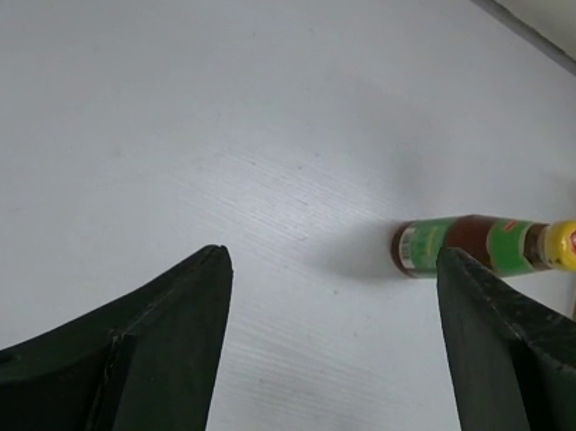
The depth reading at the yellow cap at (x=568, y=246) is 12.8 in.
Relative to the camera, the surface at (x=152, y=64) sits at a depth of 17.0 in.
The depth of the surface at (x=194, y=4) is 17.6 in.
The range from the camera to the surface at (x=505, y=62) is 22.0 in.
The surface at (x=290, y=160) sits 18.4 in from the camera.
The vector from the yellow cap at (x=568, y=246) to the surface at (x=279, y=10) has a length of 11.9 in.
